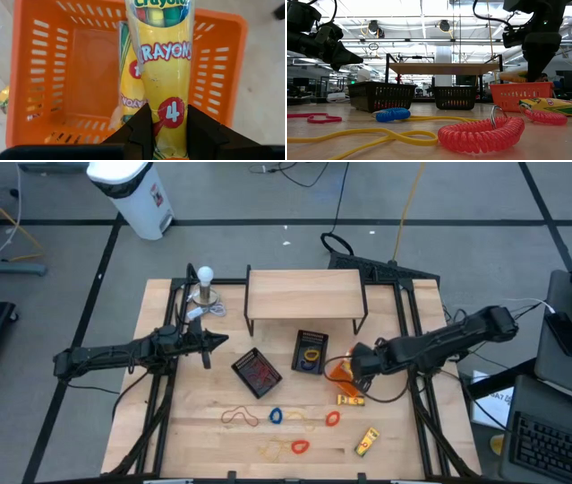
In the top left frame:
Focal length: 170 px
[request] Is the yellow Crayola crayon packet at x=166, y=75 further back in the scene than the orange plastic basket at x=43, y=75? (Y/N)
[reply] N.
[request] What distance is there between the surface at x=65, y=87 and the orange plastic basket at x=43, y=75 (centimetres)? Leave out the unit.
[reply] 3.4
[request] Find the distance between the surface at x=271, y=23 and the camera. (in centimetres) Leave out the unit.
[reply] 17.1
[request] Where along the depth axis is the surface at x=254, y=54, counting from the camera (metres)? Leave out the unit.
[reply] 0.174
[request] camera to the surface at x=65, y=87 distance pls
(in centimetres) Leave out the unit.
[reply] 17.0
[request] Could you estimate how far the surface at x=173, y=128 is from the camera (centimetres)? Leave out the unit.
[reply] 8.1
